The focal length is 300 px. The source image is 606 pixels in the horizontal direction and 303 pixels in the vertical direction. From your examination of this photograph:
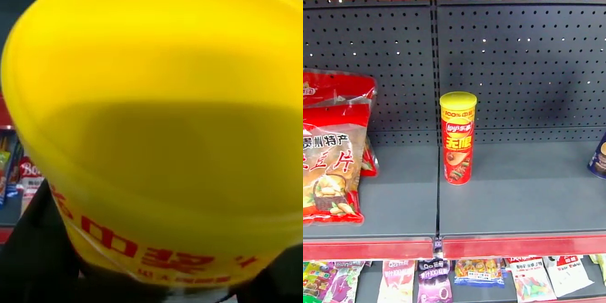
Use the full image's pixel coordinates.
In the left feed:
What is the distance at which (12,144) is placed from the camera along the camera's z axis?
691 millimetres

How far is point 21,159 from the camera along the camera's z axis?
672mm

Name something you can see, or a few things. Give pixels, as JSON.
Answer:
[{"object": "yellow-lidded round crisp can", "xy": [198, 122]}]

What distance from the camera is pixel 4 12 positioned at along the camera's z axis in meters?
0.378

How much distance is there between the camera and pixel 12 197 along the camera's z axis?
64.5 cm
